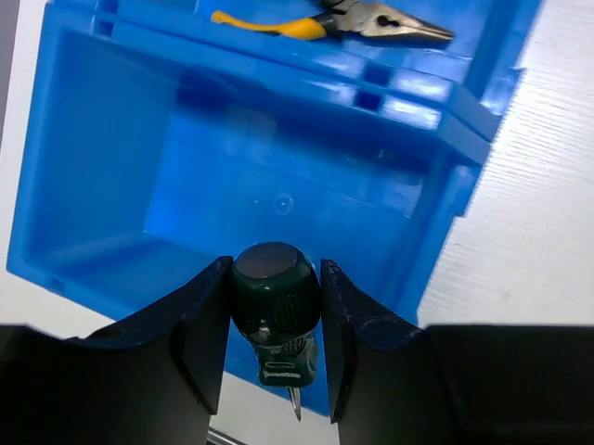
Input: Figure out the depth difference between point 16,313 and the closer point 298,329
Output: Relative to point 298,329, point 16,313 is further back by 0.249 m.
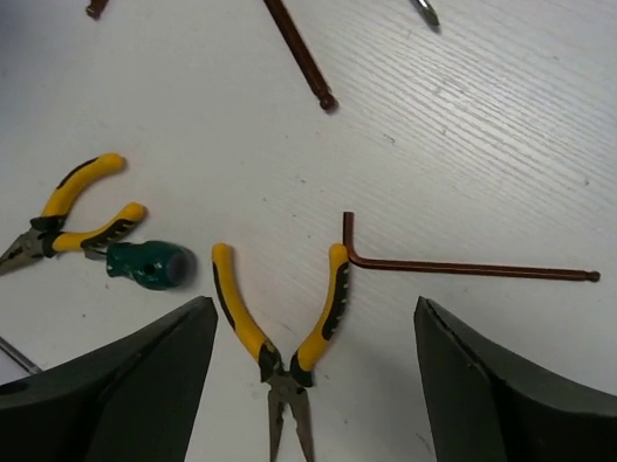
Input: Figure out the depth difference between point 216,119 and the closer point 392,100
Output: Relative to point 392,100, point 216,119 is further back by 0.042 m.
